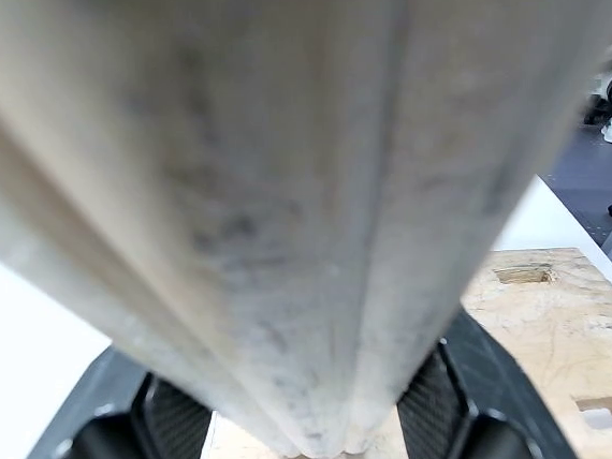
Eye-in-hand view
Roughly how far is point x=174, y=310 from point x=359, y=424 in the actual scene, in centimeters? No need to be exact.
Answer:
Approximately 5 centimeters
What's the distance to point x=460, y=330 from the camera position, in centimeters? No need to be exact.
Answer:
Approximately 6 centimeters
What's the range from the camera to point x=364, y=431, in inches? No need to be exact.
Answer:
Approximately 3 inches
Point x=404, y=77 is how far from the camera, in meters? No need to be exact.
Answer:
Approximately 0.03 meters
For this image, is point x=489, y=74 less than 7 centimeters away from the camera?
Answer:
Yes
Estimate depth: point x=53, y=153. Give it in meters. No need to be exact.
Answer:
Approximately 0.04 meters
